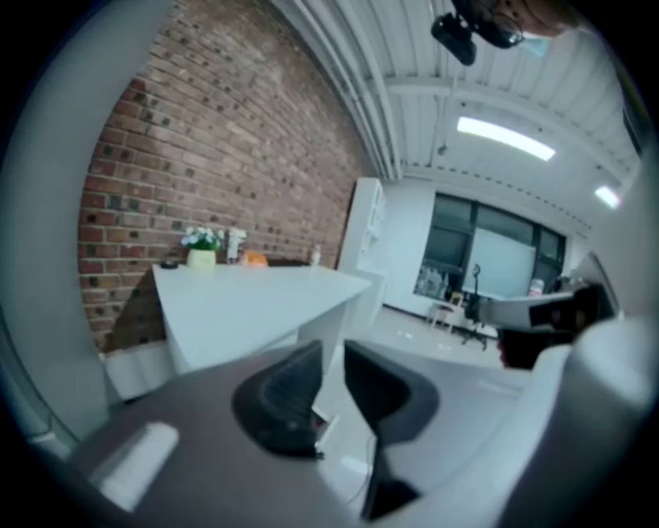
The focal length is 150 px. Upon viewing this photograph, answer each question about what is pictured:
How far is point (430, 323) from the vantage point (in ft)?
7.947

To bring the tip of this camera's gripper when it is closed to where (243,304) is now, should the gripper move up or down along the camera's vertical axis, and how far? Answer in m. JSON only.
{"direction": "down", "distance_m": 0.059}

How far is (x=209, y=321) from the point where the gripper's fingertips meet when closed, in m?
0.323

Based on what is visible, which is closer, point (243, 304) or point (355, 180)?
point (243, 304)

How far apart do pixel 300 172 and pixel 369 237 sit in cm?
121.5

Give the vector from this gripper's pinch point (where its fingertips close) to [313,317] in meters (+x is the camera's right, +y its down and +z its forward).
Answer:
(-0.058, 0.101, 0.327)

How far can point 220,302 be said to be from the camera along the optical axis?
14.24 inches

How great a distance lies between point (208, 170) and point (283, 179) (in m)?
0.482

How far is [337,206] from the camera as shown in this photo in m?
1.638

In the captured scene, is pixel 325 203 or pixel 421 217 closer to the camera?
pixel 325 203

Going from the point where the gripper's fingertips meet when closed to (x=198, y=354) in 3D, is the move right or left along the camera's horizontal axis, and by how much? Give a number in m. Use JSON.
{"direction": "left", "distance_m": 0.223}

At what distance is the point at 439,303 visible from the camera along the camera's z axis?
8.242ft

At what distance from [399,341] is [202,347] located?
195.6 cm

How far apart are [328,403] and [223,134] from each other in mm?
1554

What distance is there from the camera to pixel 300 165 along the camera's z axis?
100.4 centimetres

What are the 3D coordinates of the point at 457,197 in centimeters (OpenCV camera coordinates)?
(251.3, -132.5, 242.8)

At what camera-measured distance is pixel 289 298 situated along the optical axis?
524mm

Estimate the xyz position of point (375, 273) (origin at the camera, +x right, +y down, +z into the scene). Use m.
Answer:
(0.500, 0.106, 1.698)

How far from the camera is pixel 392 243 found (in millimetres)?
2698

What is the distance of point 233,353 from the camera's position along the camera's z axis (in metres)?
0.220

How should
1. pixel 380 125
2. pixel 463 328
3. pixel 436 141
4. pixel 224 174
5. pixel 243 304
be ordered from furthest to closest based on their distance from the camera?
1. pixel 463 328
2. pixel 436 141
3. pixel 380 125
4. pixel 224 174
5. pixel 243 304

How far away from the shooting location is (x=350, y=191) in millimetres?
1815

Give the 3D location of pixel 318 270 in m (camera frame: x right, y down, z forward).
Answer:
(-0.092, 0.049, 1.181)

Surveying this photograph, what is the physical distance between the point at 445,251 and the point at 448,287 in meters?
0.693

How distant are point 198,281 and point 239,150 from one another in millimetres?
657

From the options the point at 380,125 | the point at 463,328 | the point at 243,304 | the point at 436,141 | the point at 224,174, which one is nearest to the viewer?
the point at 243,304
